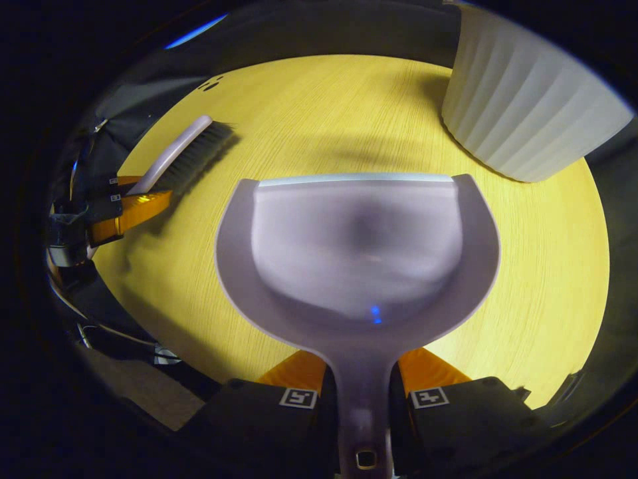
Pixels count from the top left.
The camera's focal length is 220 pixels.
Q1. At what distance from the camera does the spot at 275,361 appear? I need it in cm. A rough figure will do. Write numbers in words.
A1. seventeen centimetres

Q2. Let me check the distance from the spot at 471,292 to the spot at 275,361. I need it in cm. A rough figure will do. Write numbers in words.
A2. eighteen centimetres

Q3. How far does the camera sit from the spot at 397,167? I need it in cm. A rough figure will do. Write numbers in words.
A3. twenty centimetres

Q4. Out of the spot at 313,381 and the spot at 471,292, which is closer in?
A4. the spot at 313,381

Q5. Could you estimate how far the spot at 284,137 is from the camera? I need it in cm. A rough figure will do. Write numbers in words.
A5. twenty-four centimetres

